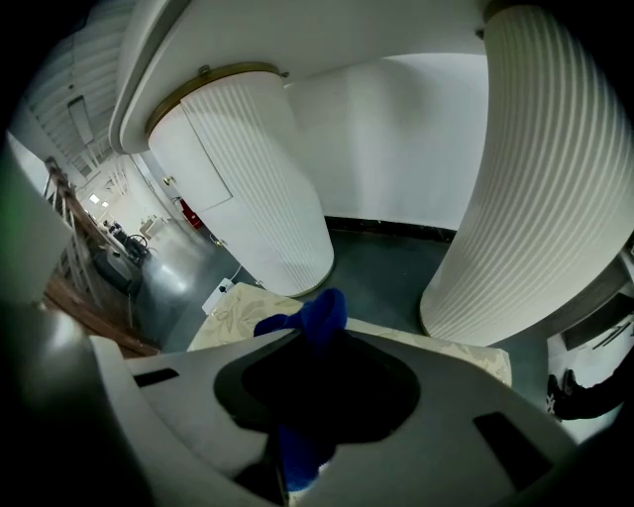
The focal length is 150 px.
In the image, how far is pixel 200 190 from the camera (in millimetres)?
267

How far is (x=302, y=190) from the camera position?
39.7 centimetres

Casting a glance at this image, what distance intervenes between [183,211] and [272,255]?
1820 millimetres

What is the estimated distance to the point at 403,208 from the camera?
59.4 cm

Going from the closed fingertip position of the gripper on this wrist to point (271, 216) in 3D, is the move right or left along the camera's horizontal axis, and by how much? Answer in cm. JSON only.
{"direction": "left", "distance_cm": 11.0}

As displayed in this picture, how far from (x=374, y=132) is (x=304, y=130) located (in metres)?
0.281

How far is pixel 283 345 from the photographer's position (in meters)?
0.080

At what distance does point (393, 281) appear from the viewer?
57.0 centimetres

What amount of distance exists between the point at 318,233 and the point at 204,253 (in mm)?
1149

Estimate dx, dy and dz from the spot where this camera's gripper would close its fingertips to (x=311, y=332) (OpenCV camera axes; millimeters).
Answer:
(2, 4, -4)

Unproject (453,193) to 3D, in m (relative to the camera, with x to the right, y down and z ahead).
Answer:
(0.527, -0.239, 0.443)

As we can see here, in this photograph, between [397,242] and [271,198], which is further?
[397,242]

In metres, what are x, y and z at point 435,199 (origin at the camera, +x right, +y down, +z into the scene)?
(0.476, -0.224, 0.497)

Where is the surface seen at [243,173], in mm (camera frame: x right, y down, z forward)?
(-156, -168, 269)

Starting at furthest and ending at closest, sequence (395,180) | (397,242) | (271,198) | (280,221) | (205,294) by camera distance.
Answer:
1. (205,294)
2. (397,242)
3. (395,180)
4. (280,221)
5. (271,198)

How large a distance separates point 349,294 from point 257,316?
501 mm

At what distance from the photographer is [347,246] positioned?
0.754 meters

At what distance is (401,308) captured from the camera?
19.53 inches

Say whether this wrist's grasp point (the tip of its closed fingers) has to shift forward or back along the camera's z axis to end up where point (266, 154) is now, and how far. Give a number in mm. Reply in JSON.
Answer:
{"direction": "forward", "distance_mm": 169}

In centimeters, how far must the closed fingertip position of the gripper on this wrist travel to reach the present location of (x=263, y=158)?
32.5

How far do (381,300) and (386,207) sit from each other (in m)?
0.407

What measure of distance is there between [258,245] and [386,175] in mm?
543

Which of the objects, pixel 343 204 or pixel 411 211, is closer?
pixel 411 211

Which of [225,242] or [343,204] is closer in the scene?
[225,242]

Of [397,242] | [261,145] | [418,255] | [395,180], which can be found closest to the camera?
[261,145]

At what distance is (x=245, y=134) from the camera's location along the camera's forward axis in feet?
0.740

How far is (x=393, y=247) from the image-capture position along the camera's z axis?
2.206ft
